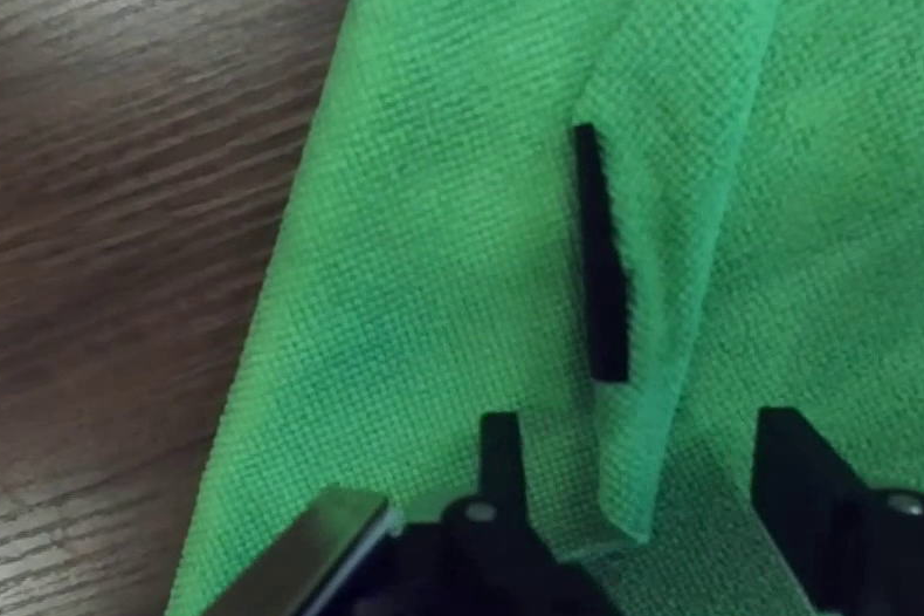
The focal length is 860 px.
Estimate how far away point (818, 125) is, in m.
0.17
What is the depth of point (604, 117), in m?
0.17
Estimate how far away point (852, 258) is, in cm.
18.4
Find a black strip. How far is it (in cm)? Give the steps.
Position in the image: (607, 319)
Edge pixels: (595, 132), (611, 382)
Span in pixels = √((611 − 595)² + (382 − 132)²) = 251 px
Physical span ≈ 5.1 cm
Distance from the camera = focal length × physical span / span in pixels = 860 × 5.1 / 251 = 17.5 cm
